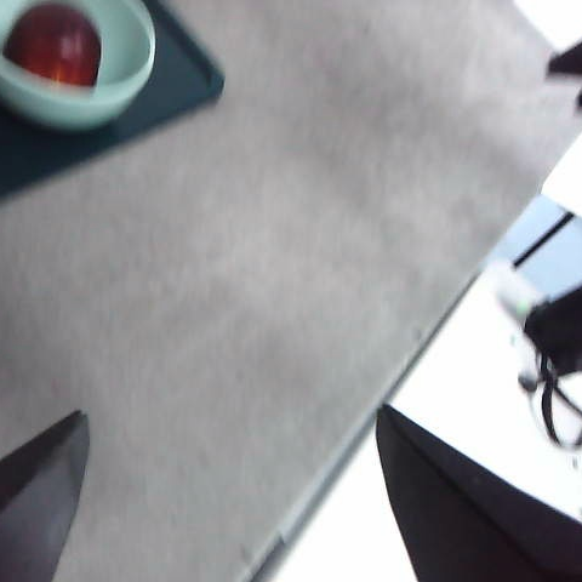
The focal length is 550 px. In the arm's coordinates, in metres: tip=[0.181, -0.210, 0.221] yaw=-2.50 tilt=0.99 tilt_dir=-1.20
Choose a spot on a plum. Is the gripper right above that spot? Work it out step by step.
Plum: at (53, 43)
Where the gripper would land: (93, 553)
Error right in the image ≈ -0.074 m
Error up in the image ≈ 0.277 m
Image right, in the arm's axes = (cos(yaw), sin(yaw)) = (cos(-2.50), sin(-2.50)) = (-0.801, -0.598)
Image up, in the arm's axes = (-sin(yaw), cos(yaw)) = (0.598, -0.801)
Move = error right × image right + error up × image up = -0.074 × (-0.801, -0.598) + 0.277 × (0.598, -0.801) = (0.225, -0.178) m
New position = tip + move = (0.181, -0.210) + (0.225, -0.178) = (0.406, -0.388) m
Distance to move = √(0.225² + (-0.178)²) = 0.287 m
Lined up (within 0.02 m)? 0.287 ≥ 0.02, so no
